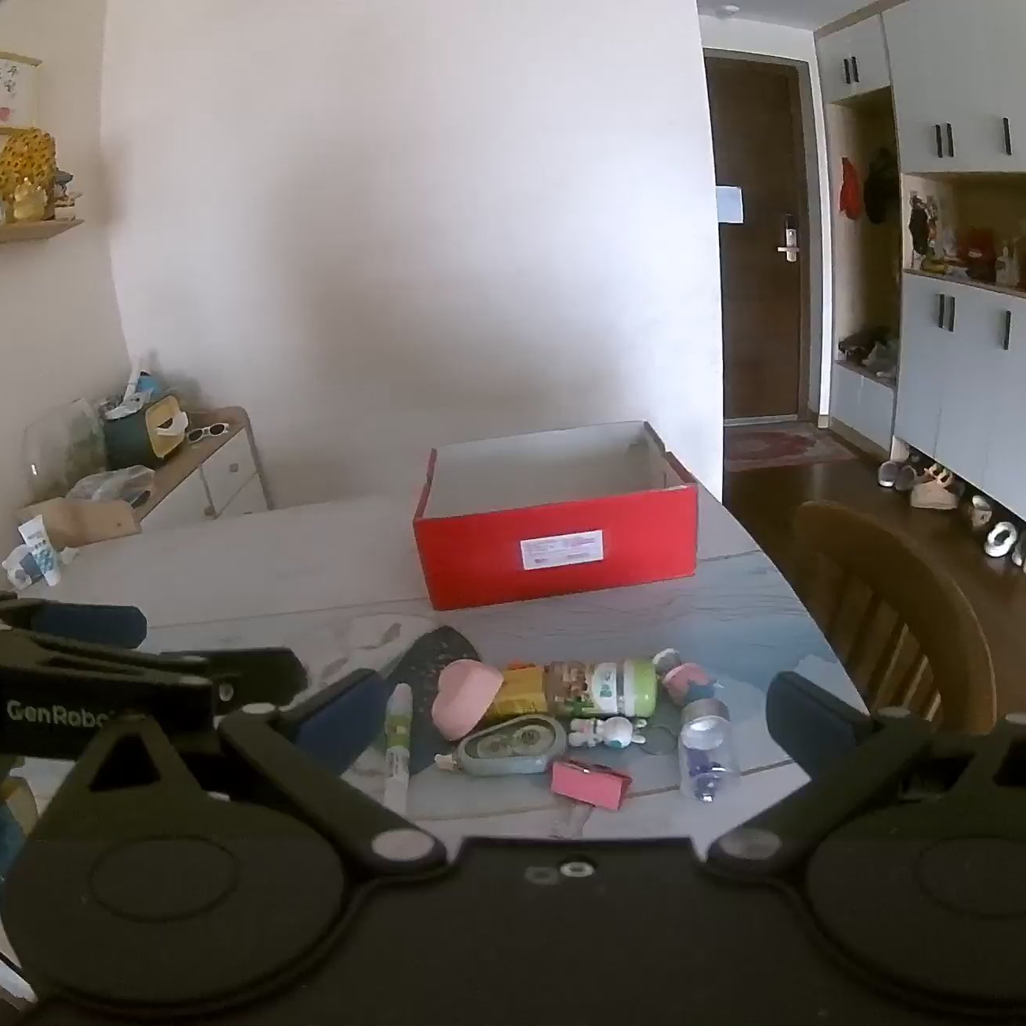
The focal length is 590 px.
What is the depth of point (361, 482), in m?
1.501
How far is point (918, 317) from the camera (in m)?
2.074
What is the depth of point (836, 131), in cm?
227.4
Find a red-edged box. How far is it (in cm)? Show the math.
Pixel: (541, 514)
Opposite edges: (414, 532), (697, 493)
Size in the image = sqrt((697 - 414)**2 + (532 - 493)**2) = 286 px
Actual size ~ 27.2 cm
Depth = focal length * actual size / size in the image = 590 * 27.2 / 286 = 56.1 cm
